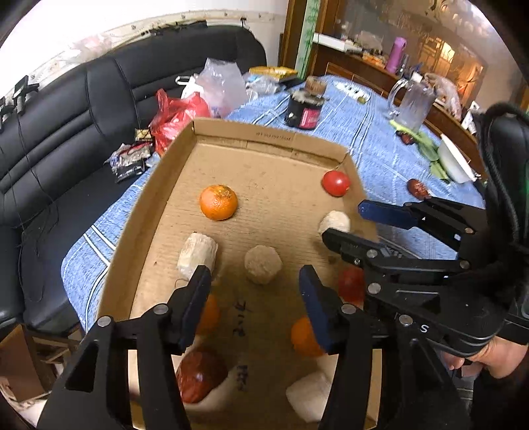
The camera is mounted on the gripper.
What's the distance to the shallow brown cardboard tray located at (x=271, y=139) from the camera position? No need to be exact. About 24 centimetres.
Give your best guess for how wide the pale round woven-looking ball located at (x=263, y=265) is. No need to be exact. About 3 centimetres.
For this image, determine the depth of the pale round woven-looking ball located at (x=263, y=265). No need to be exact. About 15 centimetres.
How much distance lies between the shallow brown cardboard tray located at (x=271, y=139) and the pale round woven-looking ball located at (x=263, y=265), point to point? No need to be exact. About 16 centimetres.
